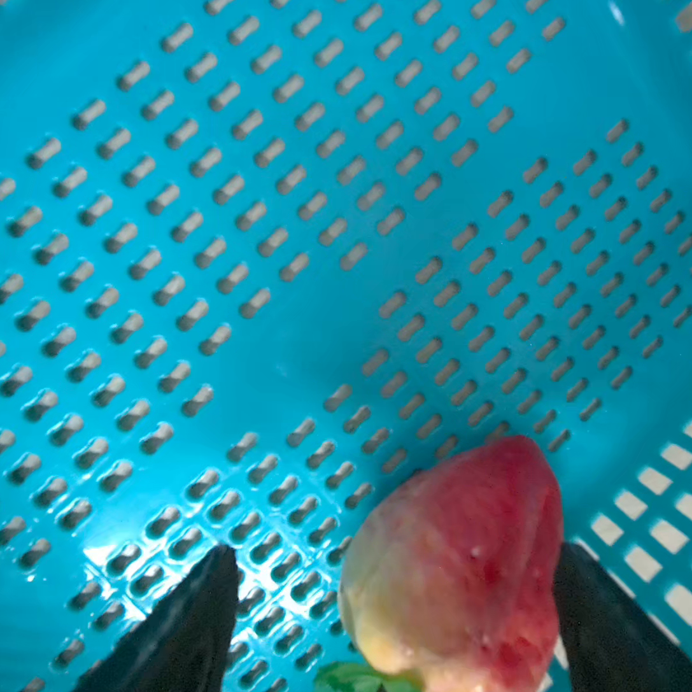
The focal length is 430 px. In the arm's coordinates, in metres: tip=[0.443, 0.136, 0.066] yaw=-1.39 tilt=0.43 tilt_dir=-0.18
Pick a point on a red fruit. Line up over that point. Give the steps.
Red fruit: at (448, 608)
Where the gripper would land: (383, 543)
Gap right in the picture ≈ 0.013 m
Gap up in the picture ≈ -0.008 m
Picture right, in the arm's axes = (cos(yaw), sin(yaw)) = (cos(-1.39), sin(-1.39)) = (0.180, -0.984)
Picture up, in the arm's axes = (-sin(yaw), cos(yaw)) = (0.984, 0.180)
Move = gap right × picture right + gap up × picture up = 0.013 × (0.180, -0.984) + (-0.008) × (0.984, 0.180) = (-0.006, -0.014) m
Goal = tip + move = (0.443, 0.136) + (-0.006, -0.014) = (0.437, 0.122) m
Length of the move = √((-0.006)² + (-0.014)²) = 0.015 m
Lined up already (within 0.02 m)? 0.015 < 0.02, so yes
